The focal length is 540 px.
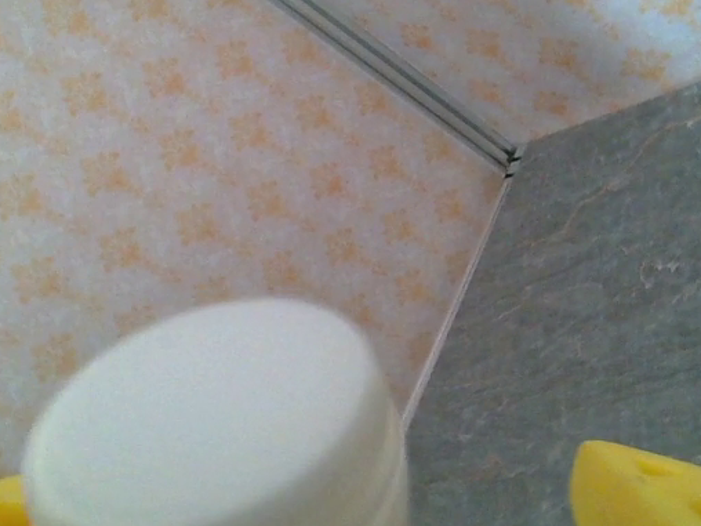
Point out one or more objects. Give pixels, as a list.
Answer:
- white-capped bottle (218,449)

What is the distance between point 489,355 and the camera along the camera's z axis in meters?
0.614

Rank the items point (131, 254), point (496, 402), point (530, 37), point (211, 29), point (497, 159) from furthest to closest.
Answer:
1. point (497, 159)
2. point (211, 29)
3. point (131, 254)
4. point (530, 37)
5. point (496, 402)

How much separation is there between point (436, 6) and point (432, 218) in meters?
0.299

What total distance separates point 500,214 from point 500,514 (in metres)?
0.401

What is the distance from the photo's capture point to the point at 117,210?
654 mm

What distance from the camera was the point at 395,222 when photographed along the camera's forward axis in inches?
31.26

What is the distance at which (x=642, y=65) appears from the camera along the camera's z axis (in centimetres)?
57.1

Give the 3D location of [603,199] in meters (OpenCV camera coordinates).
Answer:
(0.275, -0.069, 0.574)

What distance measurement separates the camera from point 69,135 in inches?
25.02

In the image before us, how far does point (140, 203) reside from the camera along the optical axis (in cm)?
66.4

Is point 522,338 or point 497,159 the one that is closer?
point 522,338

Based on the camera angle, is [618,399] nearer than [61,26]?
Yes

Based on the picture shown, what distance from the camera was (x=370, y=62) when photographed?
0.764 m

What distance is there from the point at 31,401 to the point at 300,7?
0.588m

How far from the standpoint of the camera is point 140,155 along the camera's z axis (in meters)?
0.665

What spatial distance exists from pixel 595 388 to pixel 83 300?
0.557 m

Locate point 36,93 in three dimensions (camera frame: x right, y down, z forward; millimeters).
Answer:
(-358, -194, 623)
